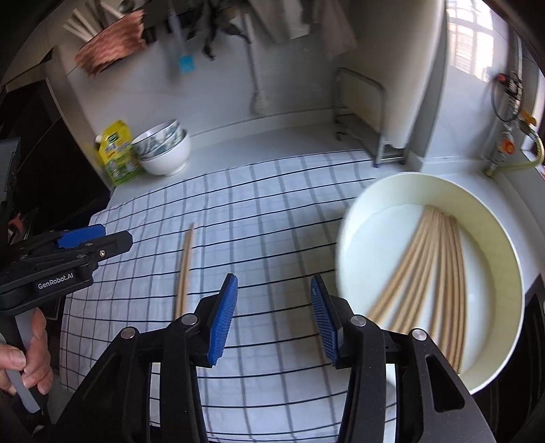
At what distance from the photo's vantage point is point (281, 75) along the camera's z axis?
0.391 m

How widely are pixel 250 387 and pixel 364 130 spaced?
526 millimetres

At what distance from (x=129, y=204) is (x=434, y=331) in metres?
0.588

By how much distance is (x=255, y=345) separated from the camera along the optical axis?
22.2cm

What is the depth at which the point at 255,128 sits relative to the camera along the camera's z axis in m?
0.492

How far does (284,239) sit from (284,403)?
21.9 centimetres

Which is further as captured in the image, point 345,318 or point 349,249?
point 349,249

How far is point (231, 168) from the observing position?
1.254 feet

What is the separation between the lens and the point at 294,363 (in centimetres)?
20.3

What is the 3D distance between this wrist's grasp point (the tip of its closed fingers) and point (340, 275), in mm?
74

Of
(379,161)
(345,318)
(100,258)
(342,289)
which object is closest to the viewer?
(345,318)

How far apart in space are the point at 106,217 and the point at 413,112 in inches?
26.21

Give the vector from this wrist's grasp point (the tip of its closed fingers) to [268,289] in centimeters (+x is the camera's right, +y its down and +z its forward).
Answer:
(-0.8, 3.6, 13.4)

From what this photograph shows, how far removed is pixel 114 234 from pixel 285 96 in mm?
478

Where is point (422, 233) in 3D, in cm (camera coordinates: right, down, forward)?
(21.1, 0.2, 24.2)

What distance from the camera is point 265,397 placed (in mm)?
180

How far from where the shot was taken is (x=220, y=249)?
12.10 inches

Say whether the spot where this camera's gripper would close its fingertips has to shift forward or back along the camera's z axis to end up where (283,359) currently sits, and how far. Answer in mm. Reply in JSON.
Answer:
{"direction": "forward", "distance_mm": 78}

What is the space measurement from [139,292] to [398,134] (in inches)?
19.50

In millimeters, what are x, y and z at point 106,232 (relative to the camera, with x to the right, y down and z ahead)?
(-386, 0, 373)

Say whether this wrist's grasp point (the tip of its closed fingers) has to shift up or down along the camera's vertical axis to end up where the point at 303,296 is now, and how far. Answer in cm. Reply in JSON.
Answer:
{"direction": "down", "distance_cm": 4.3}

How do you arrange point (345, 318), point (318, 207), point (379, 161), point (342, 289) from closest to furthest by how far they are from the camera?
point (345, 318) < point (342, 289) < point (318, 207) < point (379, 161)

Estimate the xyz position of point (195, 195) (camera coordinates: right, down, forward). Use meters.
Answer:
(-0.151, -0.072, 0.380)

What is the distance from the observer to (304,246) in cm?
29.1

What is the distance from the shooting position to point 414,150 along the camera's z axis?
333 mm

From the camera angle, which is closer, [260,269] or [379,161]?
[260,269]

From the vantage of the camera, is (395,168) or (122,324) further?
(395,168)
